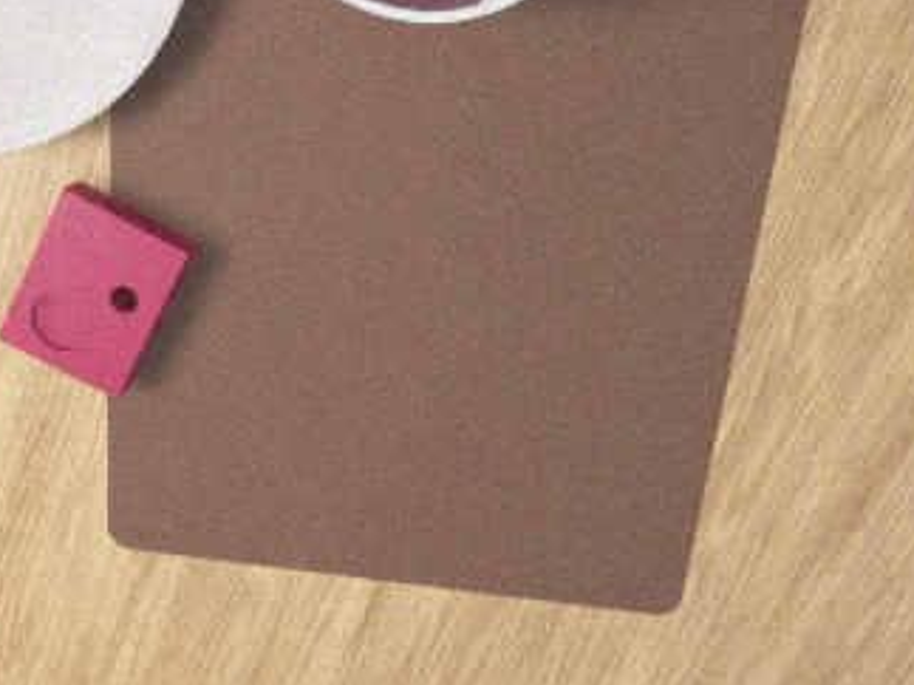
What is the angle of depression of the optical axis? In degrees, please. 69
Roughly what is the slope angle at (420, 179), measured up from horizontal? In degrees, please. 0
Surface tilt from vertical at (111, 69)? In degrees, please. 61
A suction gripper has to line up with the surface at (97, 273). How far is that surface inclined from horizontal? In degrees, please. 1
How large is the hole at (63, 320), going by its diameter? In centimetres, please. 2.8
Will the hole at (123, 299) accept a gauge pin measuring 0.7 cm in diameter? Yes
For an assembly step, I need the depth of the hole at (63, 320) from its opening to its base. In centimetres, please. 0.3
